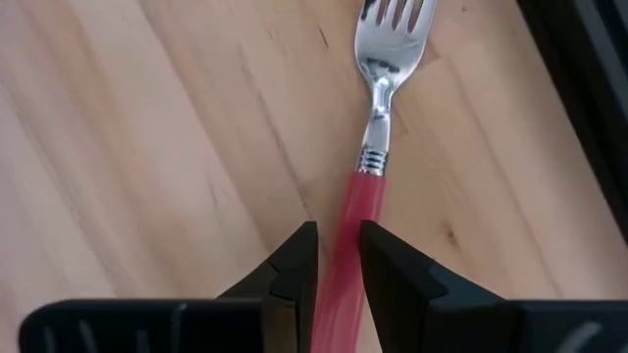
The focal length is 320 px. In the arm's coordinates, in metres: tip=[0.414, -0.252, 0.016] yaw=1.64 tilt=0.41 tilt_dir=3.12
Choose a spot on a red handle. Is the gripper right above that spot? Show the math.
Red handle: pixel (355, 200)
Where the gripper would land: (340, 230)
Error right in the image ≈ 0.005 m
Error up in the image ≈ 0.011 m
Image right, in the arm's axes = (cos(yaw), sin(yaw)) = (cos(1.64), sin(1.64)) = (-0.069, 0.998)
Image up, in the arm's axes = (-sin(yaw), cos(yaw)) = (-0.998, -0.069)
Move = error right · image right + error up · image up = 0.005 · (-0.069, 0.998) + 0.011 · (-0.998, -0.069) = (-0.011, 0.004) m
Goal = tip + move = (0.414, -0.252) + (-0.011, 0.004) = (0.403, -0.248) m
Length of the move = √((-0.011)² + 0.004²) = 0.012 m
Lined up (within 0.02 m)? 0.012 < 0.02, so yes
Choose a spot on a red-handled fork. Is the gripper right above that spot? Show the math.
Red-handled fork: pixel (375, 147)
Where the gripper would land: (340, 230)
Error right in the image ≈ 0.012 m
Error up in the image ≈ 0.029 m
Image right, in the arm's axes = (cos(yaw), sin(yaw)) = (cos(1.64), sin(1.64)) = (-0.069, 0.998)
Image up, in the arm's axes = (-sin(yaw), cos(yaw)) = (-0.998, -0.069)
Move = error right · image right + error up · image up = 0.012 · (-0.069, 0.998) + 0.029 · (-0.998, -0.069) = (-0.030, 0.010) m
Goal = tip + move = (0.414, -0.252) + (-0.030, 0.010) = (0.384, -0.242) m
Length of the move = √((-0.030)² + 0.010²) = 0.032 m
Lined up (within 0.02 m)? 0.032 ≥ 0.02, so no
